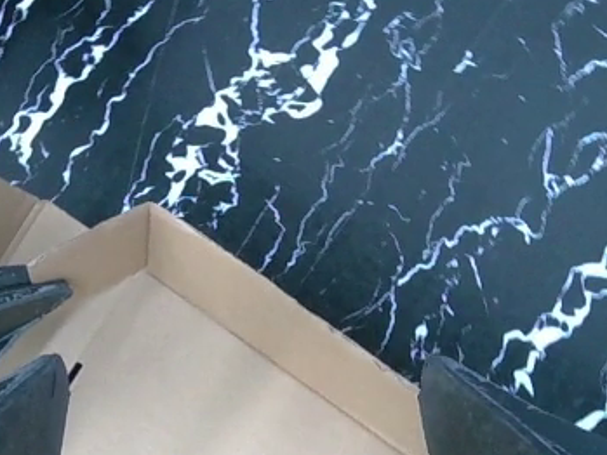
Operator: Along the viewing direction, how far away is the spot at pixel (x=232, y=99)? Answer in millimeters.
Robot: About 413 mm.
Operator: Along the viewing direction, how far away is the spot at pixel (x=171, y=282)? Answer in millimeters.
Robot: About 356 mm.
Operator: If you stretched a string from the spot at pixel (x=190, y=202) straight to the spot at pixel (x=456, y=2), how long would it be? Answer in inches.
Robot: About 7.9 in.
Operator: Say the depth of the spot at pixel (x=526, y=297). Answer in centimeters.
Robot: About 37.0 cm.
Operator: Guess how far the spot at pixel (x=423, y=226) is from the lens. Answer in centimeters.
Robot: About 38.4 cm.
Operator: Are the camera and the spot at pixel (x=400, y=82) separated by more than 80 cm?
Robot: No.
